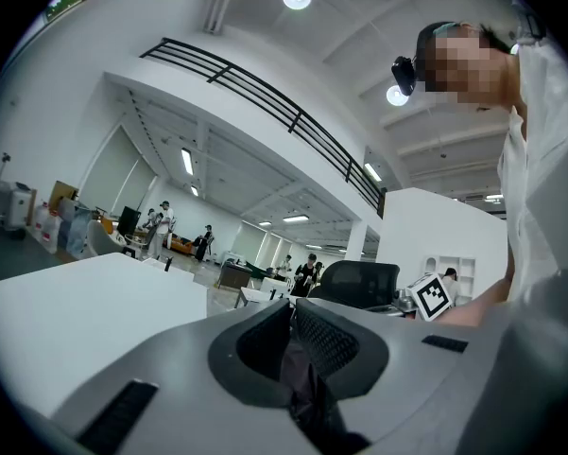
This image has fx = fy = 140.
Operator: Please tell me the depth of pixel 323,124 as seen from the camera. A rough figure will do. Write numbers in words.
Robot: Two hundred sixty-eight centimetres
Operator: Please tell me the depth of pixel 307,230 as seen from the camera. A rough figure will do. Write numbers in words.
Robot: Four hundred sixty-two centimetres
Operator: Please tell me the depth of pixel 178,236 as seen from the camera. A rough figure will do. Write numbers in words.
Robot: Four hundred eighty-four centimetres
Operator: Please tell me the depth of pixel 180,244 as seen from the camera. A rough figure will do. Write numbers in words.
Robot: Four hundred ninety-five centimetres
